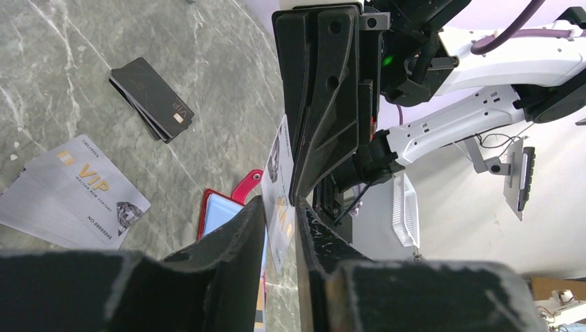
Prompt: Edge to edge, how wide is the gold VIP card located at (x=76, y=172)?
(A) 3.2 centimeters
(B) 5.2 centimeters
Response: (B)

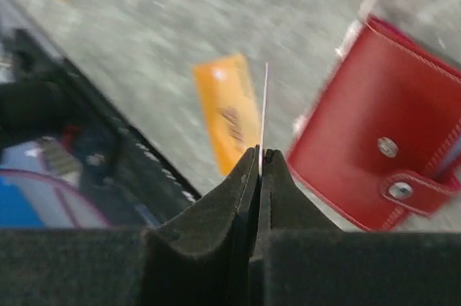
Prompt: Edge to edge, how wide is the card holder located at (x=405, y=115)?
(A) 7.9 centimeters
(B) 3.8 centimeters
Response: (A)

